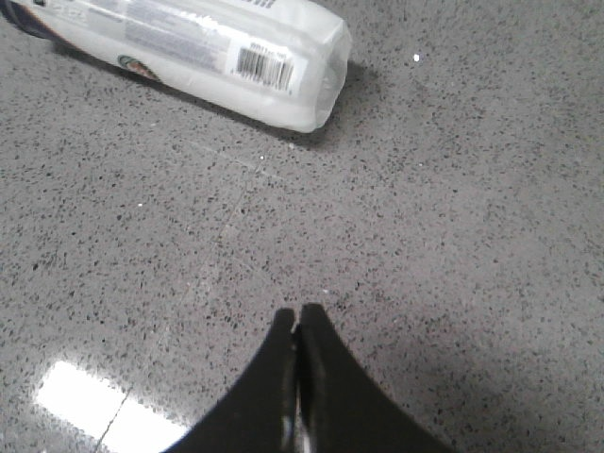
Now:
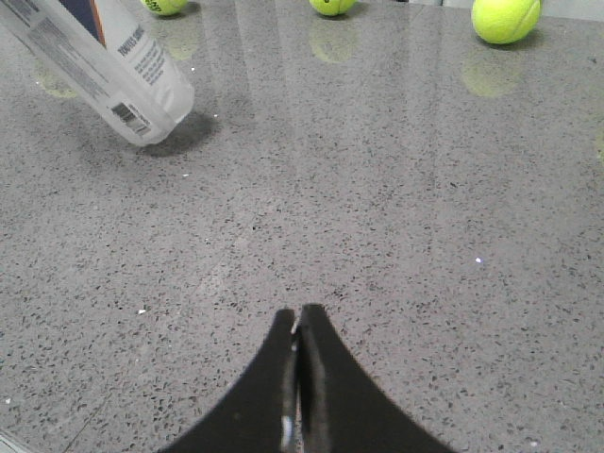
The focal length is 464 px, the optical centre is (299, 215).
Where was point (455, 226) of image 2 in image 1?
[473, 212]
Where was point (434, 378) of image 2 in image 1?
[439, 412]
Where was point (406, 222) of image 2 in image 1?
[418, 205]
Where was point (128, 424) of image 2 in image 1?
out of view
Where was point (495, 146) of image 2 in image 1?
[531, 88]
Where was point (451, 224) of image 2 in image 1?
[469, 209]
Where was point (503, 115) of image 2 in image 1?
[545, 34]
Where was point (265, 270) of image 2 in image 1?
[260, 271]
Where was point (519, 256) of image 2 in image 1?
[540, 256]
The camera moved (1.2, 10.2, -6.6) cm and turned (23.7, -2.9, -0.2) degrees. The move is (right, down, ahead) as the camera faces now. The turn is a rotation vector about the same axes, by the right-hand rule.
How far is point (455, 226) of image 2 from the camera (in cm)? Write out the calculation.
In image 1: (473, 212)
Lens distortion: small
Corrected for the turn = (473, 212) rotated by (-23.7, 2.9, 0.2) degrees = (518, 418)
Shift in y = 418 − 226 = 192 px
Pixels from centre = 418 − 215 = 203 px
Depth = (focal length × move down − pixels from centre × move ahead) / shift = (464 × 10.2 − 203 × (-6.6)) / 192 = (4732.8 − (-1339.8)) / 192 = 6072.6 / 192 = 31.6 cm
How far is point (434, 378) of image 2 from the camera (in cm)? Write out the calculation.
In image 1: (439, 412)
Lens distortion: small
Corrected for the turn = (439, 412) rotated by (-23.7, 2.9, 0.2) degrees = (518, 717)
Shift in y = 717 − 378 = 339 px
Pixels from centre = 717 − 215 = 502 px
Depth = (focal length × move down − pixels from centre × move ahead) / shift = (464 × 10.2 − 502 × (-6.6)) / 339 = (4732.8 − (-3313.2)) / 339 = 8046 / 339 = 23.7 cm
